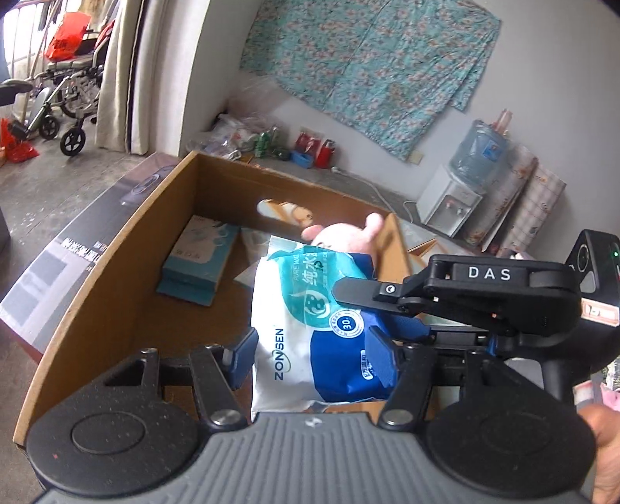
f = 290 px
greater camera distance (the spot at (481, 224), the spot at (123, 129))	the spot at (481, 224)
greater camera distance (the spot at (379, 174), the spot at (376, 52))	the spot at (379, 174)
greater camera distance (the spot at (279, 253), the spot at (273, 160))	the spot at (273, 160)
